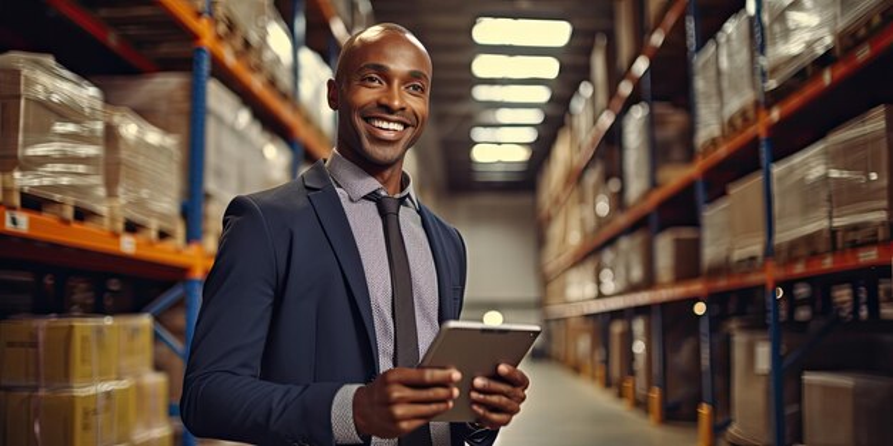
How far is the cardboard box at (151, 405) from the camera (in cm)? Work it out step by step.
Edges: (151, 371), (151, 432)
True size ≈ 29.1 cm
Size in pixels = 432 - 371 = 61 px
Focal length ≈ 820 px
Depth = focal length · true size / size in pixels = 820 · 29.1 / 61 = 391.2 cm
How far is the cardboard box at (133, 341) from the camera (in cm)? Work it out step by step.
Edges: (132, 314), (138, 375)
True size ≈ 28.5 cm
Size in pixels = √((138 - 132)² + (375 - 314)²) = 61 px
Depth = focal length · true size / size in pixels = 820 · 28.5 / 61 = 383.1 cm
